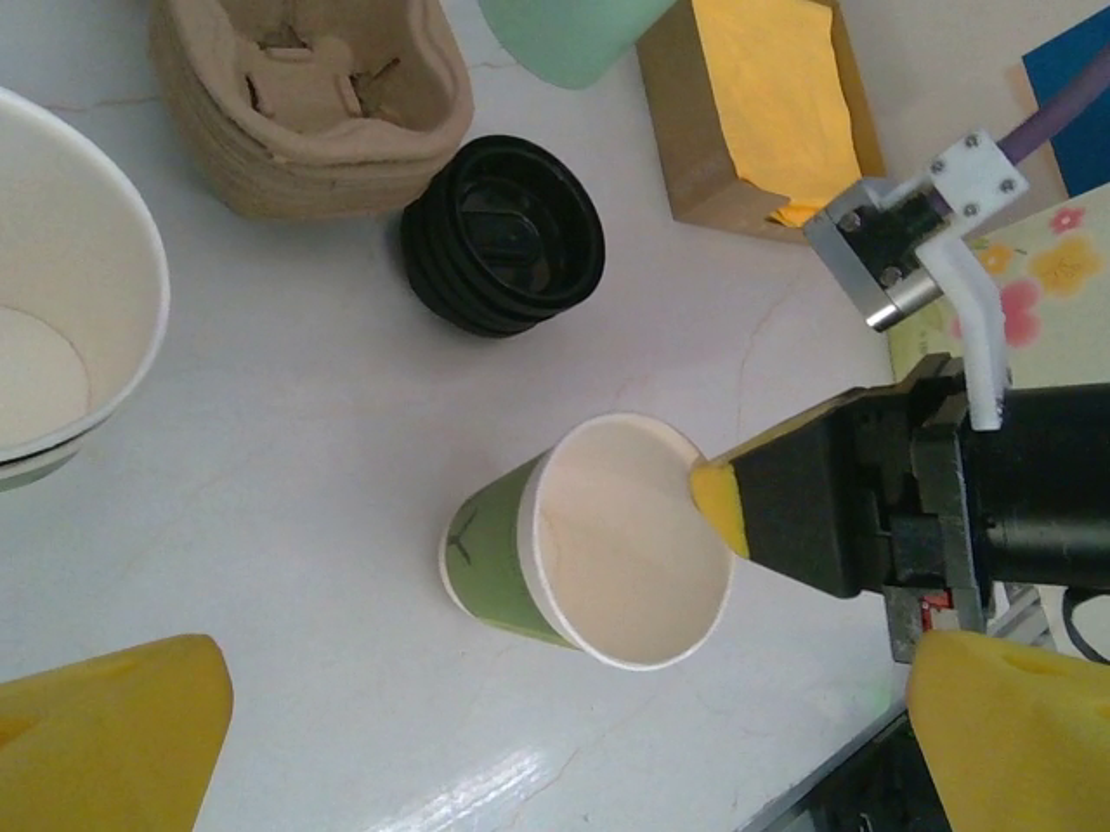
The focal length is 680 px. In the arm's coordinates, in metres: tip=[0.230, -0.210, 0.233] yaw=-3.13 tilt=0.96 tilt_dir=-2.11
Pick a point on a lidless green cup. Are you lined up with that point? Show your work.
Lidless green cup: at (587, 550)
Going straight down, the gripper lands at: (232, 653)
Gap right in the image ≈ 0.114 m
Gap up in the image ≈ 0.040 m
Image right, in the arm's axes = (cos(yaw), sin(yaw)) = (cos(-3.13), sin(-3.13)) = (-1.000, -0.012)
Image up, in the arm's axes = (-sin(yaw), cos(yaw)) = (0.012, -1.000)
Move = gap right * image right + gap up * image up = 0.114 * (-1.000, -0.012) + 0.040 * (0.012, -1.000) = (-0.114, -0.041) m
Target = tip + move = (0.230, -0.210) + (-0.114, -0.041) = (0.116, -0.251) m
Length of the move = sqrt((-0.114)^2 + (-0.041)^2) = 0.121 m
Lined up (within 0.02 m)? 0.121 >= 0.02, so no
